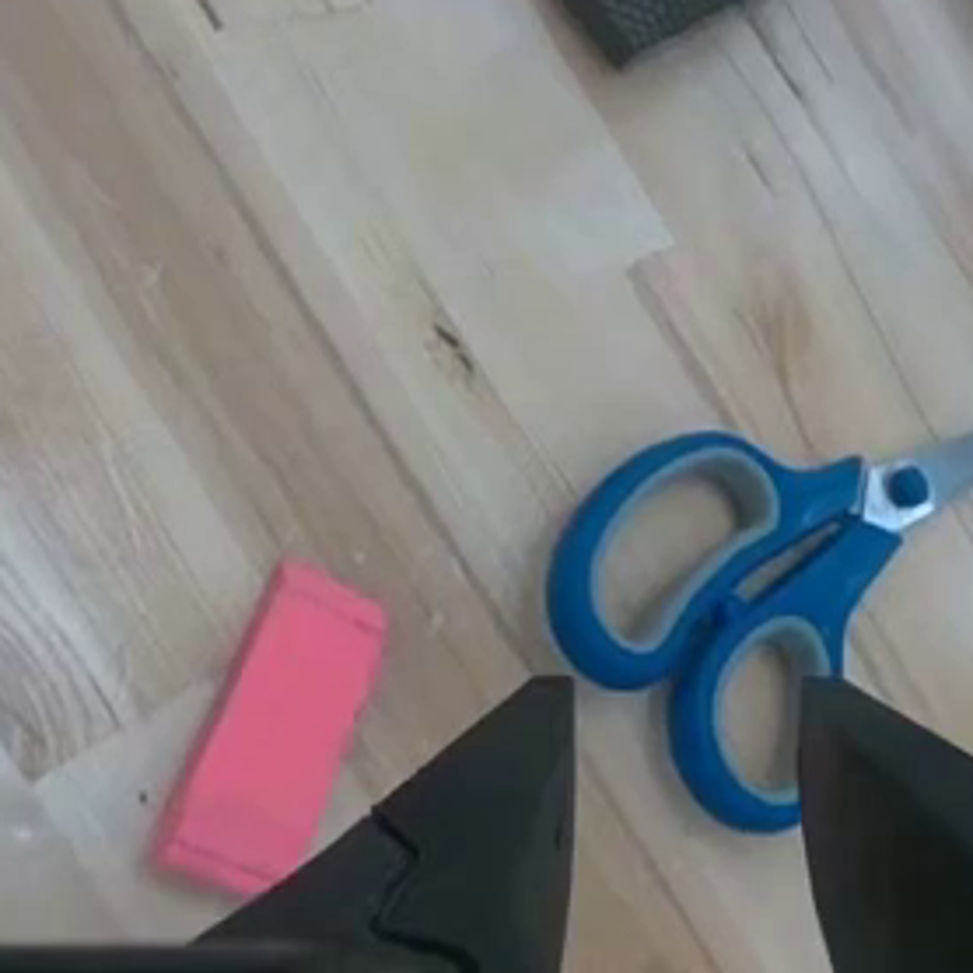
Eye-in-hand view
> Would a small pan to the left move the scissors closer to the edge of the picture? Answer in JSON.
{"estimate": "yes"}
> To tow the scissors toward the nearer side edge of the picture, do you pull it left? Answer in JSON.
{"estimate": "no"}
